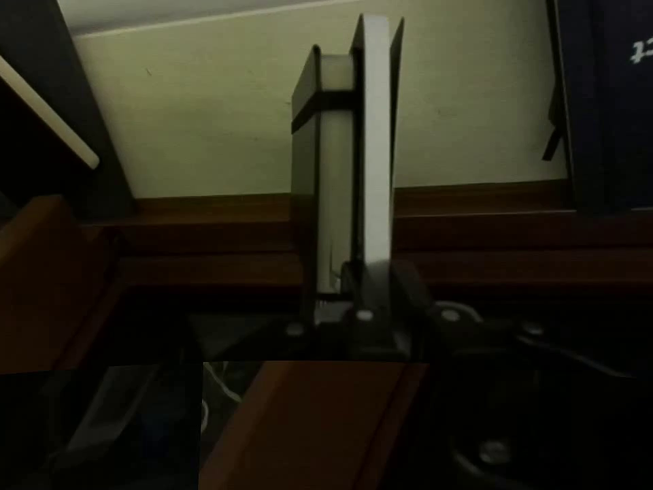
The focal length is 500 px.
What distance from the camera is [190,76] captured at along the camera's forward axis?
0.353 m

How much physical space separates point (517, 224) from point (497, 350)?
28.9 centimetres

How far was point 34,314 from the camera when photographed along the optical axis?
343 mm

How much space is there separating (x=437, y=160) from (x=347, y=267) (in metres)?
0.235

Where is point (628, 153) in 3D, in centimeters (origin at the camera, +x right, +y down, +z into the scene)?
(18.5, -5.6, 32.1)

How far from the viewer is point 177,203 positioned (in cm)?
42.5

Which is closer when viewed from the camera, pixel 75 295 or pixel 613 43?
pixel 613 43

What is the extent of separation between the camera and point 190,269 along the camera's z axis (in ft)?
1.421

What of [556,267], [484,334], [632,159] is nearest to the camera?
[484,334]

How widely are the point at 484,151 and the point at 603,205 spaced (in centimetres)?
8.4

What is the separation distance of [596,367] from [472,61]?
263mm

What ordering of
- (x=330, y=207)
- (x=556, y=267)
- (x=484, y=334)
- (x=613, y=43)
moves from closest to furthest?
(x=484, y=334) < (x=330, y=207) < (x=613, y=43) < (x=556, y=267)

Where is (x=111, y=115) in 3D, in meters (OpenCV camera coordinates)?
(-0.168, -0.101, 0.380)

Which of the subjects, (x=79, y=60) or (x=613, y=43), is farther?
(x=79, y=60)

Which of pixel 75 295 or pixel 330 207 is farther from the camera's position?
pixel 75 295

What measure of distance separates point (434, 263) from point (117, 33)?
11.30 inches

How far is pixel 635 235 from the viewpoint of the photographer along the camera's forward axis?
364 mm

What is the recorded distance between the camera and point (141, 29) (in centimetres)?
33.5

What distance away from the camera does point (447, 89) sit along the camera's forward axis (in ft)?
1.118

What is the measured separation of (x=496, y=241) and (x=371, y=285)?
0.264 m

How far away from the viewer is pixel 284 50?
0.334 m

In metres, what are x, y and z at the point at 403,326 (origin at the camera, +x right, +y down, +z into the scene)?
(0.022, 0.024, 0.147)

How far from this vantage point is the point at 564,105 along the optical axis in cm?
30.9
